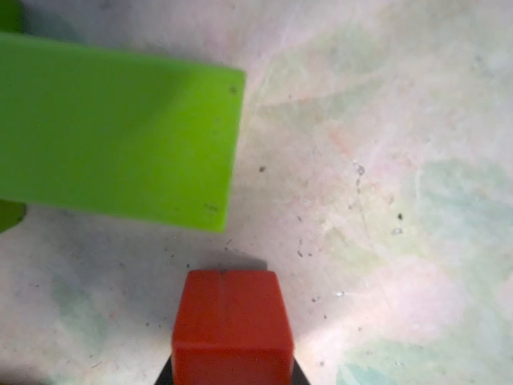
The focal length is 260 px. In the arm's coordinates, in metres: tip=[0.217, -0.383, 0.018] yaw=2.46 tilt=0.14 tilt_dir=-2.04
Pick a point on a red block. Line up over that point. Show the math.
Red block: pixel (247, 384)
Where the gripper would land: (233, 335)
Error right in the picture ≈ 0.005 m
Error up in the picture ≈ 0.017 m, ignoring height (the point only appears below the landing spot because of the viewpoint)
Picture right, in the arm's axes = (cos(yaw), sin(yaw)) = (cos(2.46), sin(2.46)) = (-0.777, 0.630)
Picture up, in the arm's axes = (-sin(yaw), cos(yaw)) = (-0.630, -0.777)
Move = error right × picture right + error up × picture up = 0.005 × (-0.777, 0.630) + 0.017 × (-0.630, -0.777) = (-0.015, -0.010) m
Target = tip + move = (0.217, -0.383) + (-0.015, -0.010) = (0.202, -0.393) m
Length of the move = √((-0.015)² + (-0.010)²) = 0.018 m
Lined up to begin with (within 0.02 m)? 0.018 < 0.02, so yes
